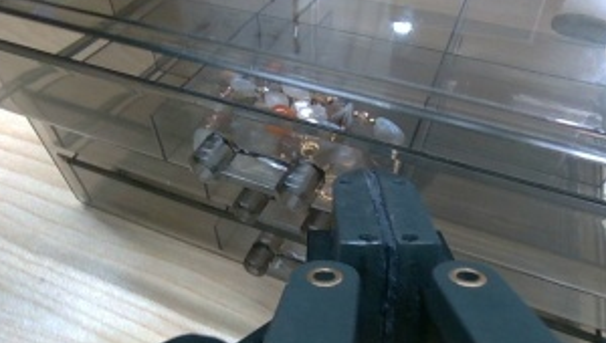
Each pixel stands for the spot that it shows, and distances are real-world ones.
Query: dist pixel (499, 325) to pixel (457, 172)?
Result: 4.9 centimetres
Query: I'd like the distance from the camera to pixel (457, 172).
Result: 10.0 centimetres
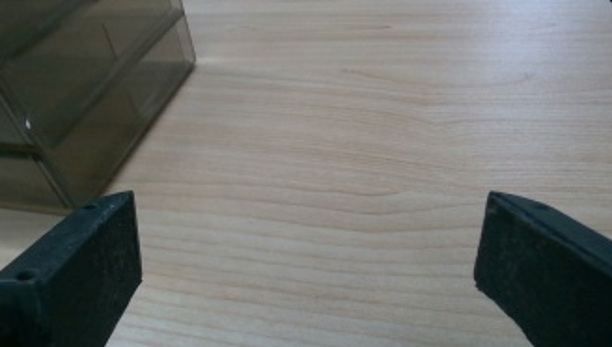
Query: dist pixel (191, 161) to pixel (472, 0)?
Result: 23.5 centimetres
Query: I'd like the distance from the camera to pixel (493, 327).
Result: 12.5 centimetres
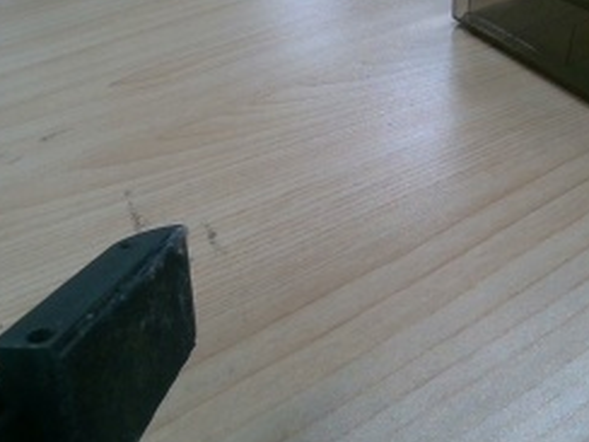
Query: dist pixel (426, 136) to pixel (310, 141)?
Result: 4.4 centimetres
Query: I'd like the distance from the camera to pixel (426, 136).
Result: 19.1 centimetres
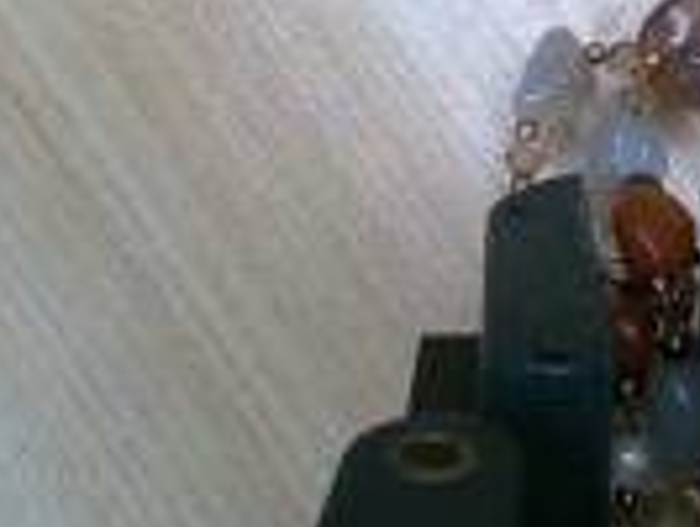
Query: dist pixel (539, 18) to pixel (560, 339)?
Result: 5.5 centimetres
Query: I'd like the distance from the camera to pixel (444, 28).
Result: 12.4 centimetres
